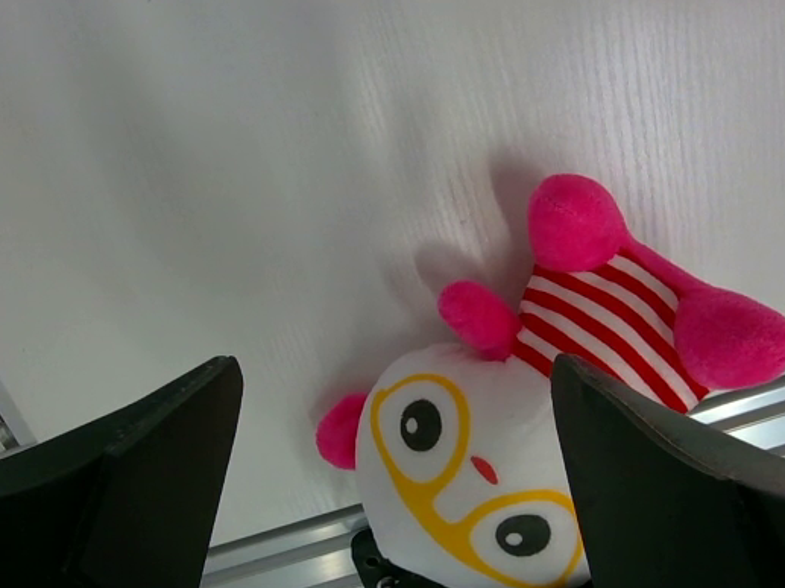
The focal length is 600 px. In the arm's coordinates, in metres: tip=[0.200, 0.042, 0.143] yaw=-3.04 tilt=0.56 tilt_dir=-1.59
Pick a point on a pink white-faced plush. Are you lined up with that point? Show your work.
Pink white-faced plush: at (451, 450)
Where the gripper would land: (375, 249)
Gap right in the image ~ 0.026 m
Gap up in the image ~ -0.064 m
Image right, in the arm's axes = (cos(yaw), sin(yaw)) = (cos(-3.04), sin(-3.04)) = (-0.995, -0.101)
Image up, in the arm's axes = (-sin(yaw), cos(yaw)) = (0.101, -0.995)
Move = gap right * image right + gap up * image up = 0.026 * (-0.995, -0.101) + (-0.064) * (0.101, -0.995) = (-0.032, 0.061) m
New position = tip + move = (0.200, 0.042) + (-0.032, 0.061) = (0.168, 0.103) m
Length of the move = sqrt((-0.032)**2 + 0.061**2) = 0.069 m
Lined up (within 0.02 m)? 0.069 >= 0.02, so no
